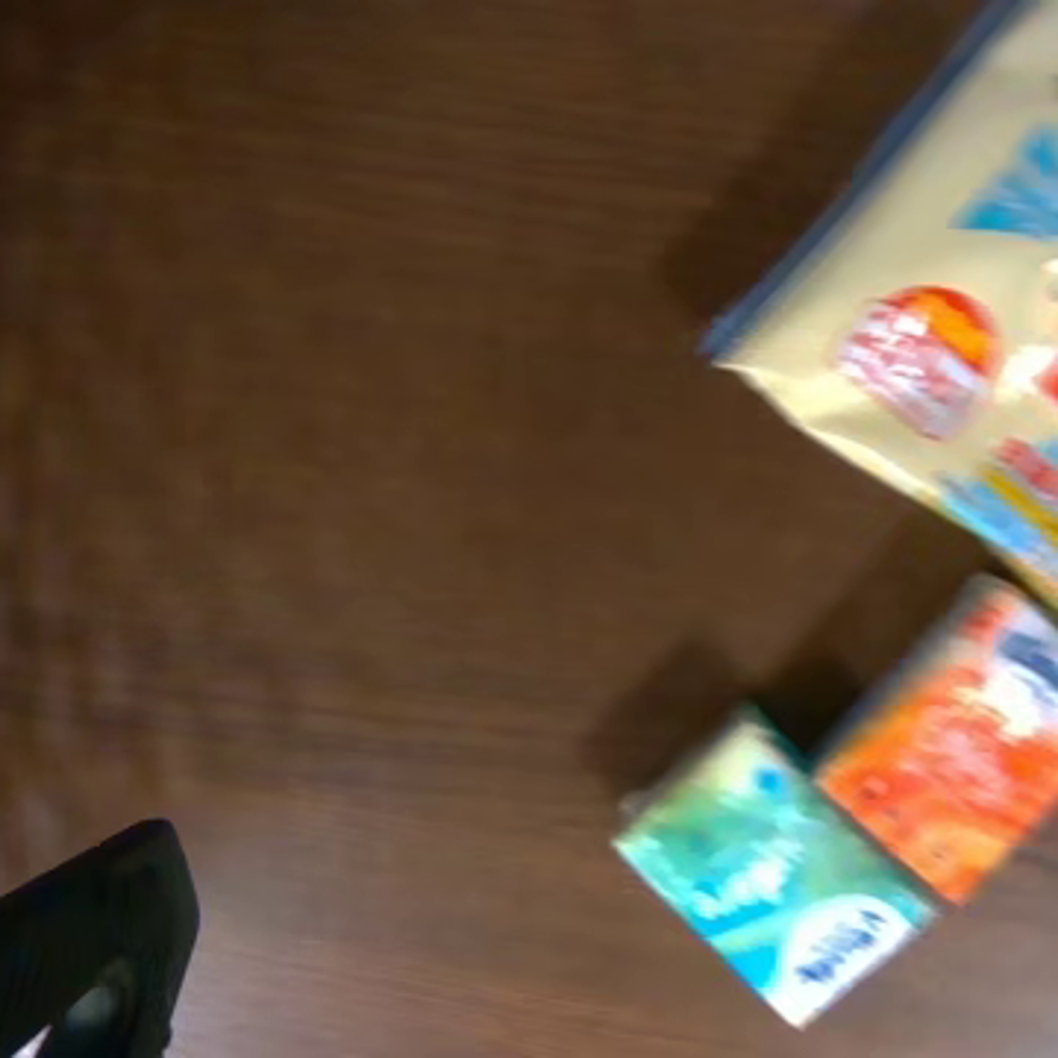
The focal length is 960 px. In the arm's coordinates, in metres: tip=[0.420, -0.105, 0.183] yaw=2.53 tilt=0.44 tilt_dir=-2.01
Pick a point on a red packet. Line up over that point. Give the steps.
Red packet: at (1000, 718)
Spot straight below the gripper: (713, 631)
Gap right in the image: about 0.076 m
Gap up in the image: about -0.018 m
Image right, in the arm's axes = (cos(yaw), sin(yaw)) = (cos(2.53), sin(2.53)) = (-0.819, 0.574)
Image up, in the arm's axes = (-sin(yaw), cos(yaw)) = (-0.574, -0.819)
Move = gap right * image right + gap up * image up = 0.076 * (-0.819, 0.574) + (-0.018) * (-0.574, -0.819) = (-0.052, 0.058) m
Target = tip + move = (0.420, -0.105) + (-0.052, 0.058) = (0.368, -0.047) m
Length of the move = sqrt((-0.052)^2 + 0.058^2) = 0.078 m
Already lined up (within 0.02 m)? 0.078 >= 0.02, so no
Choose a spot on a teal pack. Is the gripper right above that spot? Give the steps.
Teal pack: at (739, 841)
Spot straight below the gripper: (713, 631)
Gap right in the image: about 0.008 m
Gap up in the image: about -0.054 m
Image right, in the arm's axes = (cos(yaw), sin(yaw)) = (cos(2.53), sin(2.53)) = (-0.819, 0.574)
Image up, in the arm's axes = (-sin(yaw), cos(yaw)) = (-0.574, -0.819)
Move = gap right * image right + gap up * image up = 0.008 * (-0.819, 0.574) + (-0.054) * (-0.574, -0.819) = (0.024, 0.049) m
Target = tip + move = (0.420, -0.105) + (0.024, 0.049) = (0.444, -0.056) m
Length of the move = sqrt(0.024^2 + 0.049^2) = 0.055 m
Lined up (within 0.02 m)? 0.055 >= 0.02, so no
